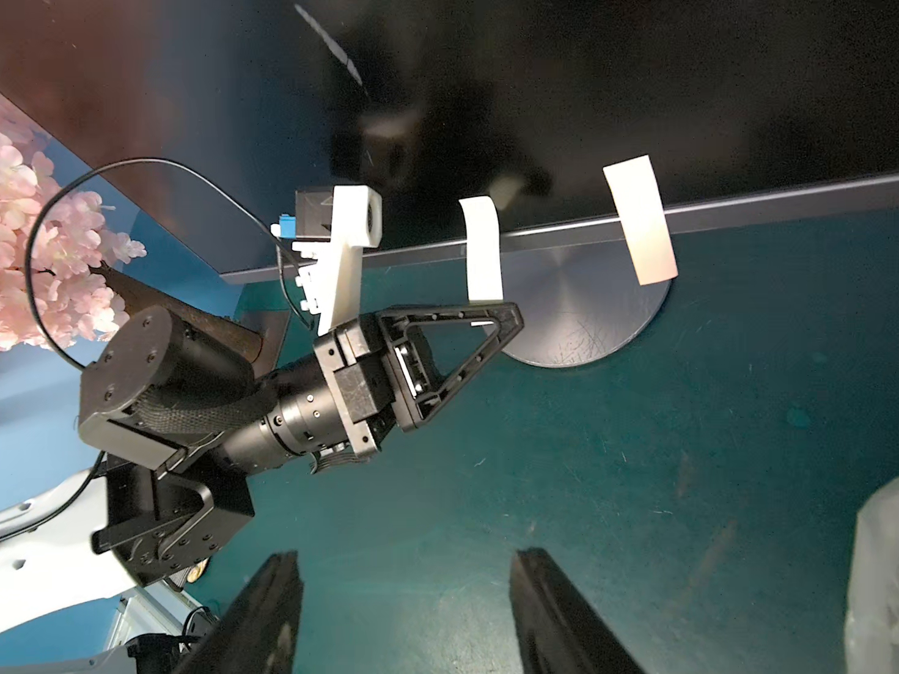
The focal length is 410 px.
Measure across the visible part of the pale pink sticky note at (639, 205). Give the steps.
True size: about 6.7 cm
Endpoints: (625, 161), (663, 280)
Apparent size = sqrt((663 - 625)^2 + (280 - 161)^2) = 125 px
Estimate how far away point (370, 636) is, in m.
0.439
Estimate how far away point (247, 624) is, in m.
0.073
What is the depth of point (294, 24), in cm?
19.0
